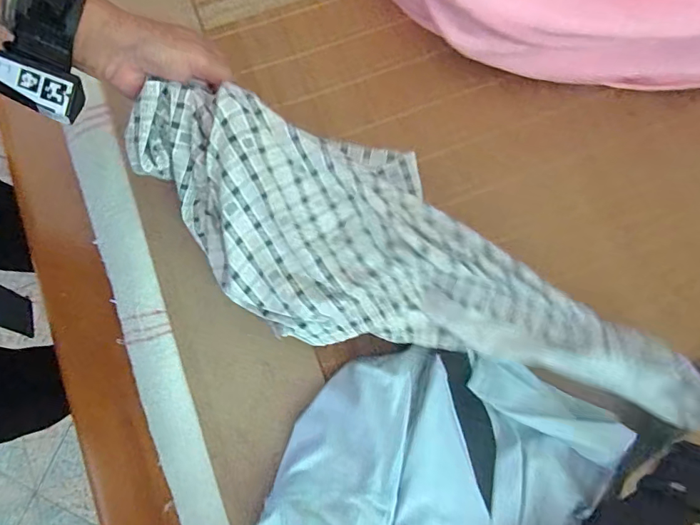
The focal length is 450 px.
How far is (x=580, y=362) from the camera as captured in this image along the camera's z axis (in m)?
0.356

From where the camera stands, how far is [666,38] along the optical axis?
0.381 meters

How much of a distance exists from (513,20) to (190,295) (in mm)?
352

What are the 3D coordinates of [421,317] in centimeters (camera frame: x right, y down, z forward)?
(5.5, 4.4, 36.4)

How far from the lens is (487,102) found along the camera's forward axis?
0.457 m

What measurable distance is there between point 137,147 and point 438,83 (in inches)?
11.50

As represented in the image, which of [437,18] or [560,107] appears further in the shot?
[560,107]

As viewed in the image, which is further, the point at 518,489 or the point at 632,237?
the point at 632,237

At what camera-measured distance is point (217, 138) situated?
12.88 inches

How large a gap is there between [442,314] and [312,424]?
0.135m

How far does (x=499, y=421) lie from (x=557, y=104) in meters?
0.305

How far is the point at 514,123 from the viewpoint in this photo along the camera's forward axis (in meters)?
0.455

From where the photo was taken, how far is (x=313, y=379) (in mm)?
388

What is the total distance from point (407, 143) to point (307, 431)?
0.918 ft

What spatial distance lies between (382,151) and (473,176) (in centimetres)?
8.8

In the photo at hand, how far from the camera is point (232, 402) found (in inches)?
14.94

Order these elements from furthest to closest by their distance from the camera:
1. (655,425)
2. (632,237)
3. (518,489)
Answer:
(632,237) → (655,425) → (518,489)

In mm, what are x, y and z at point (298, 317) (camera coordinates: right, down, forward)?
(-41, 43, 351)

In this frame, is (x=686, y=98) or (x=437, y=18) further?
(x=686, y=98)

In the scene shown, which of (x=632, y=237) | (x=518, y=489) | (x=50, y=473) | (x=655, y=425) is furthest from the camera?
(x=50, y=473)

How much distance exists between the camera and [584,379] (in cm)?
37.0

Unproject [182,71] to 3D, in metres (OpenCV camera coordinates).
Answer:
(-0.127, -0.144, 0.332)

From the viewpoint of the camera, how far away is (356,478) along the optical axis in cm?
34.3
